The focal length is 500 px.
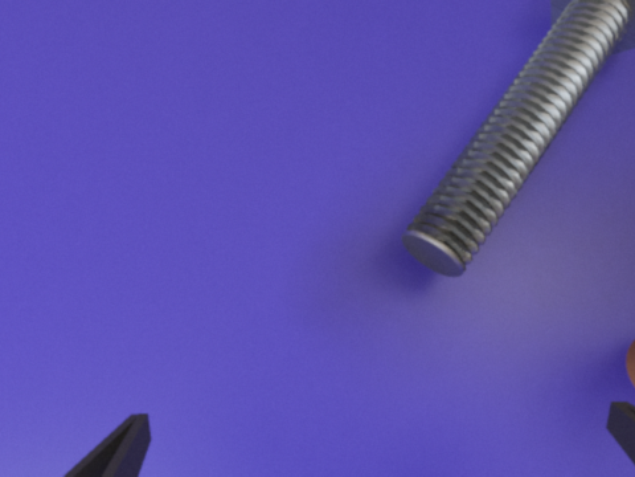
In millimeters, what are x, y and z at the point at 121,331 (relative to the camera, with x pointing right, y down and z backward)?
(-57, 27, -142)

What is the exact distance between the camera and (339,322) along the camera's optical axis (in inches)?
5.70

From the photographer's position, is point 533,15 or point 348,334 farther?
point 533,15

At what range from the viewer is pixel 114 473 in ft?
0.24

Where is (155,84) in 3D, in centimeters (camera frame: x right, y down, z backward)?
(-5.4, -5.2, -16.5)

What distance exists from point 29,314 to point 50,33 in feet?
0.32

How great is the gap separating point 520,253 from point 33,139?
15.8 cm

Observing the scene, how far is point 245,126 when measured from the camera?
16.2 cm

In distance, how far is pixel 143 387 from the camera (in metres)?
0.14

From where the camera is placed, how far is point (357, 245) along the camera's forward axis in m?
0.15

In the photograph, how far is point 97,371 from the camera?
139mm

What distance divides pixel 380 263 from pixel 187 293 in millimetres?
58

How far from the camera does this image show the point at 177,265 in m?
0.15

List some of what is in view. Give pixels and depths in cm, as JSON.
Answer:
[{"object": "bolt", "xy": [525, 126], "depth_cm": 13.8}]

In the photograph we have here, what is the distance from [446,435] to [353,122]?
0.324ft

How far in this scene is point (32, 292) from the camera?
14.4cm
